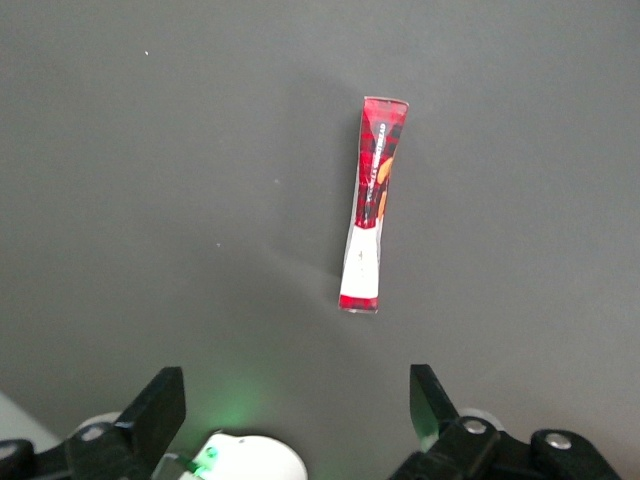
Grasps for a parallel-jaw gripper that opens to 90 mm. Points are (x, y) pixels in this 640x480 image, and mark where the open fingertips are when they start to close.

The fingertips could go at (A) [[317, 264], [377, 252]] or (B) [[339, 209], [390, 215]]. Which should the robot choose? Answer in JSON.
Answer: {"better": "B", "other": "off_balance"}

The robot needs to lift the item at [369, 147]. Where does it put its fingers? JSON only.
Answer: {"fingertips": [[344, 207], [386, 212]]}

